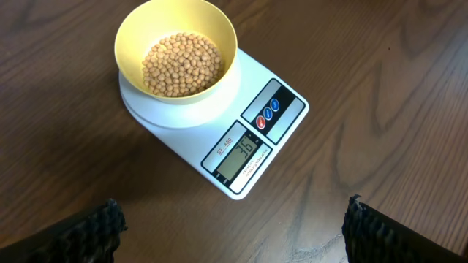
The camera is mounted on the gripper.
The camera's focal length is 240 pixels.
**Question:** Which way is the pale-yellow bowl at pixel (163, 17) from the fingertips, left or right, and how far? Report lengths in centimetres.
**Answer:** Left 8.0 centimetres.

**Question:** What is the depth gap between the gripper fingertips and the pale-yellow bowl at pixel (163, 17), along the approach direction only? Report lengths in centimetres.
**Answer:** Approx. 22.1 centimetres.

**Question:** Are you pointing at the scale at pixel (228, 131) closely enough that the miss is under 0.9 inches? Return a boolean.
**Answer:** False

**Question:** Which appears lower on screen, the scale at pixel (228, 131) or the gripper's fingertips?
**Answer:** The gripper's fingertips.

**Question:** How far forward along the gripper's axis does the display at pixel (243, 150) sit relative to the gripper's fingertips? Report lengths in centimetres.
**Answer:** Approx. 16.5 centimetres.

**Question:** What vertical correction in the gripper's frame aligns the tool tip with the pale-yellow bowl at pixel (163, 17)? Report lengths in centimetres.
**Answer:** Up 7.1 centimetres.

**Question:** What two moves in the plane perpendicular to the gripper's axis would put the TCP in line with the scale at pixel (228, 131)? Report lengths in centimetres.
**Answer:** Left 0.8 centimetres and down 4.9 centimetres.

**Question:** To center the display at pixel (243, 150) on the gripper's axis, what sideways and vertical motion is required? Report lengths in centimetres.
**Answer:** Right 0.9 centimetres and down 6.7 centimetres.

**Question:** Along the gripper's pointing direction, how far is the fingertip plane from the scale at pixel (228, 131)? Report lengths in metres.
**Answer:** Approx. 0.176 metres.

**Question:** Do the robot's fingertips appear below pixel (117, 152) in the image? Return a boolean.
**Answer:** True.

